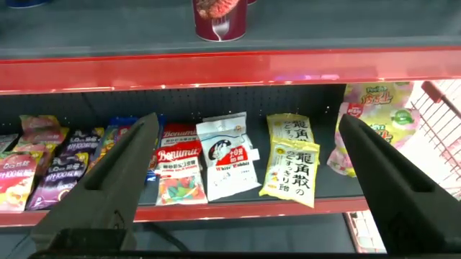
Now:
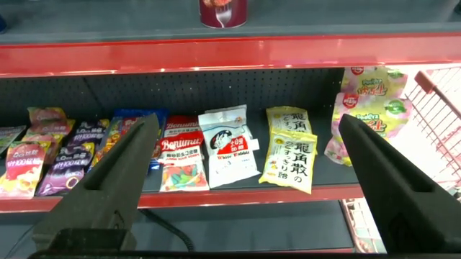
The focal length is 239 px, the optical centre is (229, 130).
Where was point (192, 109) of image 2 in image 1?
[190, 116]
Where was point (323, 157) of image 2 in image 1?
[325, 168]
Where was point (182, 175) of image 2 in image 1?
[179, 188]
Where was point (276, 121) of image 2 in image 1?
[277, 130]
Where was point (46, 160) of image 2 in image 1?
[38, 172]
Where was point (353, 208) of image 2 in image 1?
[356, 216]
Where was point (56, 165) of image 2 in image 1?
[48, 176]
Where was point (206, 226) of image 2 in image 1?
[205, 236]
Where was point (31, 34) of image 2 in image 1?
[11, 47]
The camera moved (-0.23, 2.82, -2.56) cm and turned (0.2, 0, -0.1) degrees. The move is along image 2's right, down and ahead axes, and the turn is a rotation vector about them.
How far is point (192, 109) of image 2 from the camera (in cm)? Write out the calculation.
Match in image 1: (190, 116)
Lens distortion: small
Corrected for the turn = (190, 116) rotated by (-0.2, 0, 0.1) degrees = (190, 117)
Shift in y = 117 − 109 = 8 px, too small to triangulate
Depth ≈ 80.0 cm
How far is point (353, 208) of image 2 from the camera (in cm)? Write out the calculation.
Match in image 1: (356, 216)
Lens distortion: small
Corrected for the turn = (356, 216) rotated by (-0.2, 0, 0.1) degrees = (356, 217)
Shift in y = 217 − 208 = 9 px, too small to triangulate
Depth ≈ 99.0 cm
